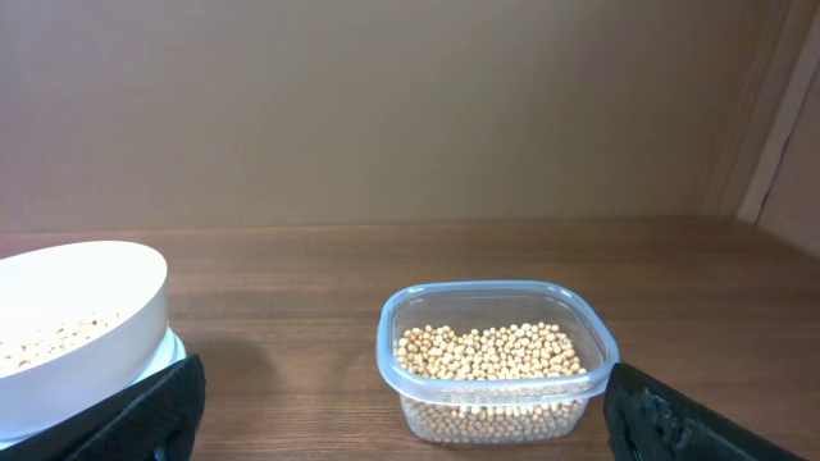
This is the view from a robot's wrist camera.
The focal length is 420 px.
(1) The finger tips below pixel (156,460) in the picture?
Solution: No.
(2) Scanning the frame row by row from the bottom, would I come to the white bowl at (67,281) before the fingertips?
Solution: No.
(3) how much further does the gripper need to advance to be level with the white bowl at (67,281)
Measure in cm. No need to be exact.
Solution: Close to 23 centimeters.
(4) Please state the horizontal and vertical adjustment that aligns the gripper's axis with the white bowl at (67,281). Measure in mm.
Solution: To line the gripper up with the white bowl at (67,281) in its own frame, it should move 289 millimeters to the left and 113 millimeters down.
